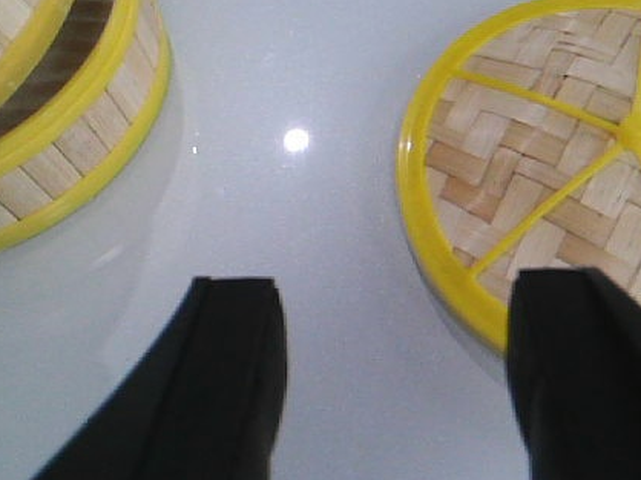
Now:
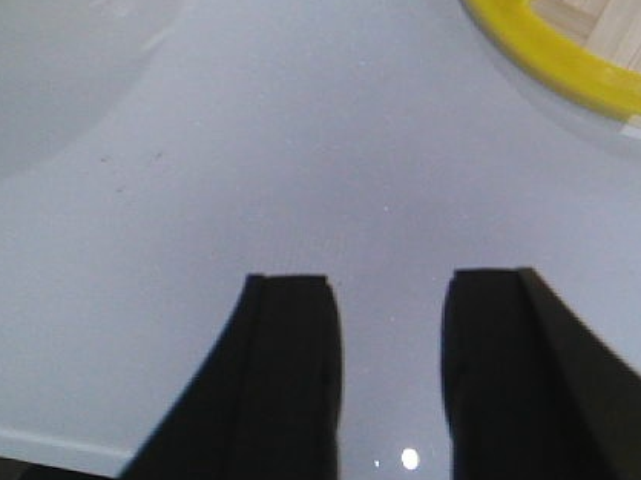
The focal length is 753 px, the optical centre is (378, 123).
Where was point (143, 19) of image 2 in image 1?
[138, 281]
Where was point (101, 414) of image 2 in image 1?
out of view
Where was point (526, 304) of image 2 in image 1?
on the gripper
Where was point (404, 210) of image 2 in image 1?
[366, 472]
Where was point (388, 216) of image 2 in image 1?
[352, 478]
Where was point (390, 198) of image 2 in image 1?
[353, 459]
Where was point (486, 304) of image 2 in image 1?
on the gripper
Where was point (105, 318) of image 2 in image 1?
out of view
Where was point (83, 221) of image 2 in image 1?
hidden
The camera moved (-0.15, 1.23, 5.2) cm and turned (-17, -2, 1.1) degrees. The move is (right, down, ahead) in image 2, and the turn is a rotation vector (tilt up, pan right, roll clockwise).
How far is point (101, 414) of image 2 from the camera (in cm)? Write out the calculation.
Match in image 1: out of view, so can't triangulate
Depth by eye ≈ 28.8 cm
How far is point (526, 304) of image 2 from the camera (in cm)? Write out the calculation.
Match in image 1: it moves with the camera, so can't triangulate
Depth by eye ≈ 10.4 cm
